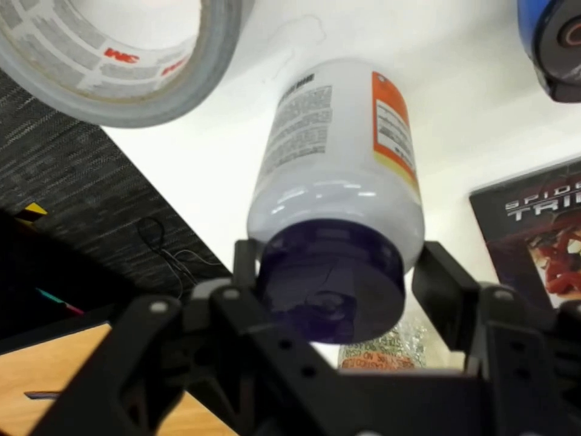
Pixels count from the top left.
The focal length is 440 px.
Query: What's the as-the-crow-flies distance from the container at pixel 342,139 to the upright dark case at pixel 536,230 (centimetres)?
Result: I get 12.2 cm.
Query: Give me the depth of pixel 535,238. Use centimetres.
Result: 21.7 cm from the camera.
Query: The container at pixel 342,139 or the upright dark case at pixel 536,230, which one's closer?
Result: the container
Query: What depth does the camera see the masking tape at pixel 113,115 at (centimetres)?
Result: It's 17.8 cm away.
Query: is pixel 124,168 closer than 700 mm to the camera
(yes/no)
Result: no
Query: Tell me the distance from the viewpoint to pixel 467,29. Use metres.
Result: It's 0.192 m away.
